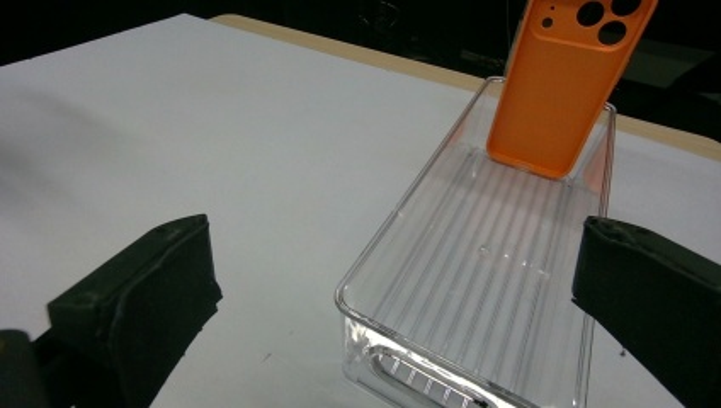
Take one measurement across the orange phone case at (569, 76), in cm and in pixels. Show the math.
Physical span ≈ 7.9 cm
Endpoints: (513, 49), (608, 96)
Span in the image = √((608 - 513)² + (96 - 49)²) = 106 px
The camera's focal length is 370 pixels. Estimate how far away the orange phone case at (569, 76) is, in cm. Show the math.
Depth = focal length · physical span / span in the image = 370 · 7.9 / 106 = 27.6 cm
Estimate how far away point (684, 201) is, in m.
0.32
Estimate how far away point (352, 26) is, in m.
1.67
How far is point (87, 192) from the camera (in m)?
0.30
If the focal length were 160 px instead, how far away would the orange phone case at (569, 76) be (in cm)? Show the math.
Depth = focal length · physical span / span in the image = 160 · 7.9 / 106 = 11.9 cm
